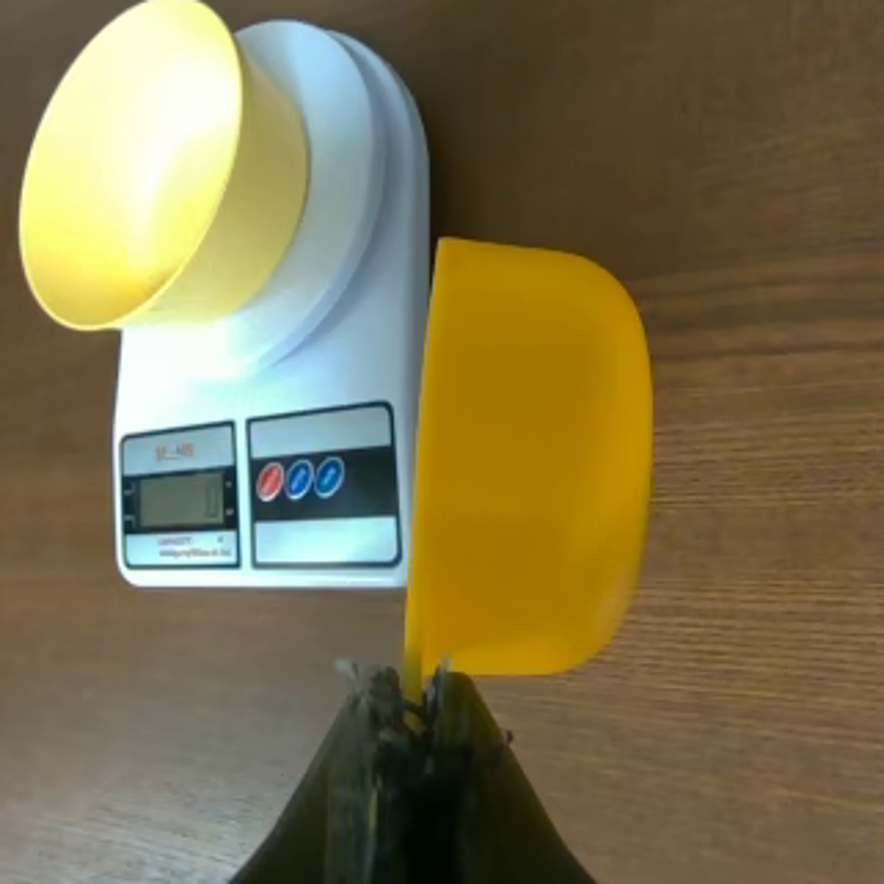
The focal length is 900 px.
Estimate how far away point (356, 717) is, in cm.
8.0
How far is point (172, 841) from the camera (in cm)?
35.0
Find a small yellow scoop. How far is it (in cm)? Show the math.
Location: (535, 425)
Edge pixels: (416, 462), (649, 476)
Span in the image = √((649 − 416)² + (476 − 462)²) = 233 px
Physical span ≈ 2.7 cm
Depth = focal length × physical span ÷ span in the image = 900 × 2.7 ÷ 233 = 10.4 cm
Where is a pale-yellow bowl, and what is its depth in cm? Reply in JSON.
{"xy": [163, 196], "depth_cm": 35.9}
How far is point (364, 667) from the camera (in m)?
0.311
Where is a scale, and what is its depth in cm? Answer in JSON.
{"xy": [265, 392], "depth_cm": 33.4}
